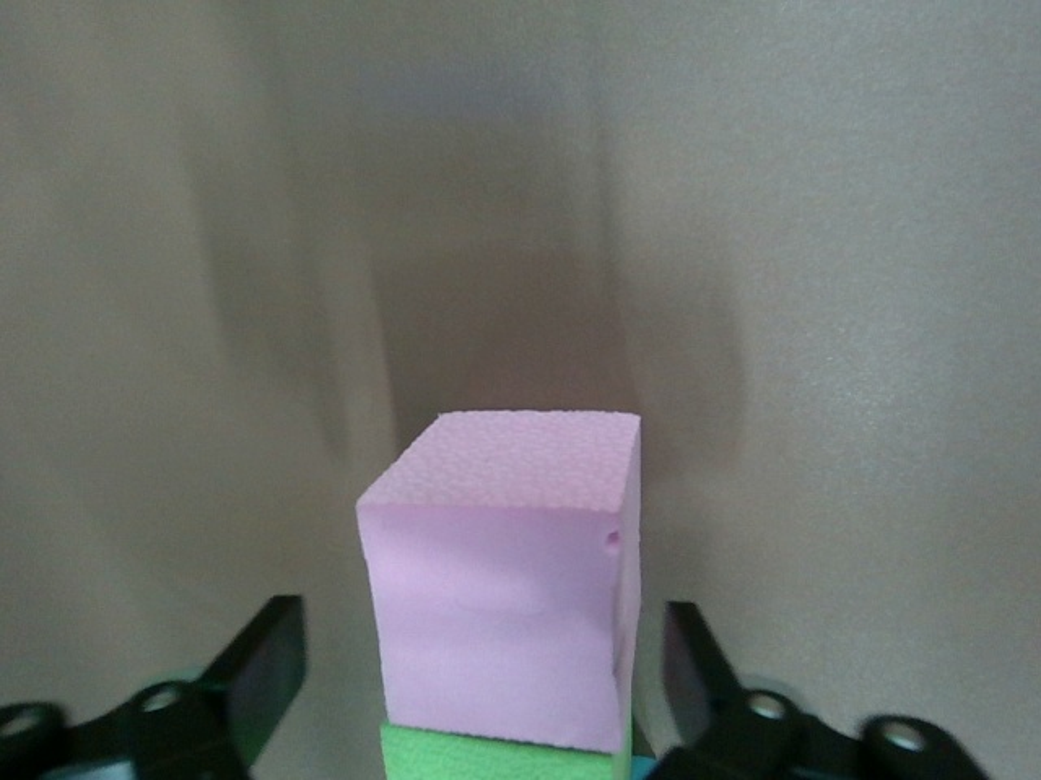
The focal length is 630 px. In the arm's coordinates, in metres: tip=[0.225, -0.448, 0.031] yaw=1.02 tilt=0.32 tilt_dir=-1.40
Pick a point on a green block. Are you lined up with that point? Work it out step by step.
Green block: at (417, 754)
Where the gripper would land: (486, 635)
Error right in the picture ≈ -0.013 m
Error up in the picture ≈ -0.026 m
Picture right, in the arm's axes = (cos(yaw), sin(yaw)) = (cos(1.02), sin(1.02)) = (0.523, 0.852)
Picture up, in the arm's axes = (-sin(yaw), cos(yaw)) = (-0.852, 0.523)
Move = error right × picture right + error up × picture up = -0.013 × (0.523, 0.852) + (-0.026) × (-0.852, 0.523) = (0.015, -0.025) m
Goal = tip + move = (0.225, -0.448) + (0.015, -0.025) = (0.240, -0.473) m
Distance to move = √(0.015² + (-0.025)²) = 0.029 m
Lined up (within 0.02 m)? 0.029 ≥ 0.02, so no
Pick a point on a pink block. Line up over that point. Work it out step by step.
Pink block: at (500, 528)
Where the gripper would land: (486, 635)
Error right in the picture ≈ 0.011 m
Error up in the picture ≈ 0.042 m
Picture right, in the arm's axes = (cos(yaw), sin(yaw)) = (cos(1.02), sin(1.02)) = (0.523, 0.852)
Picture up, in the arm's axes = (-sin(yaw), cos(yaw)) = (-0.852, 0.523)
Move = error right × picture right + error up × picture up = 0.011 × (0.523, 0.852) + 0.042 × (-0.852, 0.523) = (-0.030, 0.031) m
Goal = tip + move = (0.225, -0.448) + (-0.030, 0.031) = (0.195, -0.417) m
Distance to move = √((-0.030)² + 0.031²) = 0.043 m
Lined up before moving (within 0.02 m)? 0.043 ≥ 0.02, so no
